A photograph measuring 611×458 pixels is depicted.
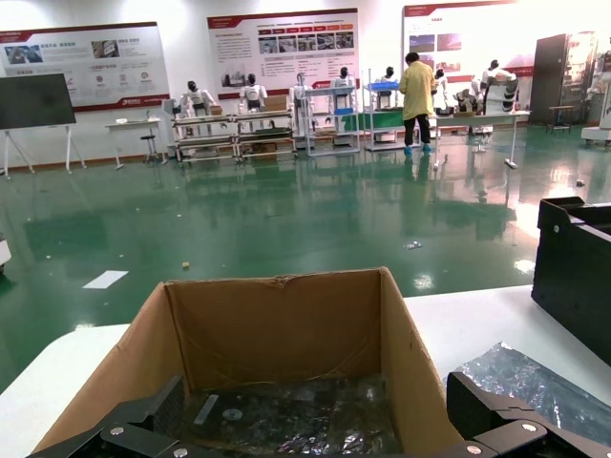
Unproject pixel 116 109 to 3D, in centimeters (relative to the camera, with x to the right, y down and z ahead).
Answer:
(-313.6, -199.1, 626.8)

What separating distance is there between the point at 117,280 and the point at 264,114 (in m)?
4.393

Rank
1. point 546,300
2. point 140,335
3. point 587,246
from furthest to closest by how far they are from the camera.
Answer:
1. point 546,300
2. point 587,246
3. point 140,335

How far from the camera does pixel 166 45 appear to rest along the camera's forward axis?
618.3 centimetres

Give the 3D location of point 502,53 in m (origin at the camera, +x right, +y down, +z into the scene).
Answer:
(3.520, -3.058, 6.536)

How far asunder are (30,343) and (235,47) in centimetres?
585.3

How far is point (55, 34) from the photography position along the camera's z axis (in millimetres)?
5809

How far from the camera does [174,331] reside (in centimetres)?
41.5

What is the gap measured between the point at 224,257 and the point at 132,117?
4.730 m

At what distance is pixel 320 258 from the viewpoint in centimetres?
266.8

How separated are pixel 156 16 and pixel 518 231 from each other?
20.400 feet

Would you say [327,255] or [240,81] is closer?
[327,255]

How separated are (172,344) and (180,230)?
123.52 inches

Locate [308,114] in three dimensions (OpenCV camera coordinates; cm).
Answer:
(10.1, -192.7, 642.8)

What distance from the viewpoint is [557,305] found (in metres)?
0.532

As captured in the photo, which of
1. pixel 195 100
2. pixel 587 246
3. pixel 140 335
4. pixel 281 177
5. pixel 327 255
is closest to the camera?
pixel 140 335

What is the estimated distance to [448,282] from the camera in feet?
7.198

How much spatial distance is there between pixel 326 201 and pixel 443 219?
1.202 metres

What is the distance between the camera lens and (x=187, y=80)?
21.098ft

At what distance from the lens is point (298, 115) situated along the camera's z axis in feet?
21.478

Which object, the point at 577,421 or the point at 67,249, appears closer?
the point at 577,421

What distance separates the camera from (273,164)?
230.54 inches

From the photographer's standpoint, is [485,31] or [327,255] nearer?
[327,255]
